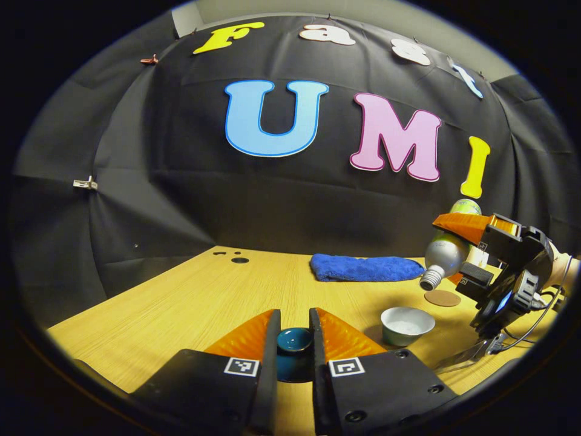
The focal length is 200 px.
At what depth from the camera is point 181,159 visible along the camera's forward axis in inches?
21.80

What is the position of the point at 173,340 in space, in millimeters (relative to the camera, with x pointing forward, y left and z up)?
(165, 151, -175)

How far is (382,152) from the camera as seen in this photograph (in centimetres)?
55.3

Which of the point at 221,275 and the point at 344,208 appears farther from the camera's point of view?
the point at 344,208

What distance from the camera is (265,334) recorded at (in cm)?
9.0

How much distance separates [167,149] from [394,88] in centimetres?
86.8

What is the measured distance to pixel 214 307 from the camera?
276 millimetres

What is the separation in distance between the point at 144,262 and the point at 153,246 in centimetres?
7.9

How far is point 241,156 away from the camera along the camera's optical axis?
567 mm

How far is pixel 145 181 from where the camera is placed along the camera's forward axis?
21.52 inches

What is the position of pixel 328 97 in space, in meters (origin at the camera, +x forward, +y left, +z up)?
(0.519, -0.122, 0.453)

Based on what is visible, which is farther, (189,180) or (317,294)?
(189,180)

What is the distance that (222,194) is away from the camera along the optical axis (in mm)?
608

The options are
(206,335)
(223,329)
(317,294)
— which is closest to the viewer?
(206,335)

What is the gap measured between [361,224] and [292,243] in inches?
9.68

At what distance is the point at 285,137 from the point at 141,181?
1.750ft

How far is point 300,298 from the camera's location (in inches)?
13.96

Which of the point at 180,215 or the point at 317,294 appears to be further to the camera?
the point at 180,215

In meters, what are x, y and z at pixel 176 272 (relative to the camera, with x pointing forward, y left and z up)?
(0.394, 0.277, -0.146)

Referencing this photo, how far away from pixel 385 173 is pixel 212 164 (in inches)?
22.34

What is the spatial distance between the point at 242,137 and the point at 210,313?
53.5cm

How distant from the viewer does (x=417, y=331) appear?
0.573 ft

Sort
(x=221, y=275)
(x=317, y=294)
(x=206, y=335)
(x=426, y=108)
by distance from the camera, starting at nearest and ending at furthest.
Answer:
1. (x=206, y=335)
2. (x=317, y=294)
3. (x=221, y=275)
4. (x=426, y=108)
